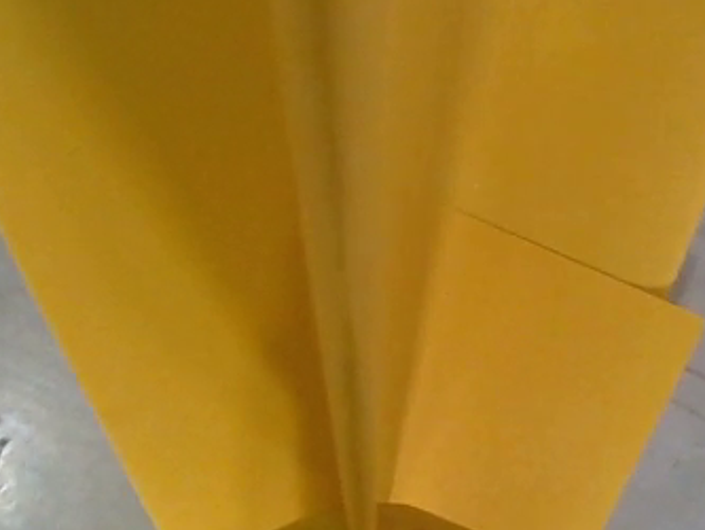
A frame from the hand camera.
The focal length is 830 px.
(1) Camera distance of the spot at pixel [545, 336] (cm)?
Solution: 9.8 cm
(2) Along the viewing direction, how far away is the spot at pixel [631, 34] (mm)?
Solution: 92 mm
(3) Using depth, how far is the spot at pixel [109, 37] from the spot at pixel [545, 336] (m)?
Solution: 0.060 m
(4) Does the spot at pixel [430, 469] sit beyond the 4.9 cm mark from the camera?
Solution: Yes
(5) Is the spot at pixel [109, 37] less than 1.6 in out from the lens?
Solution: No
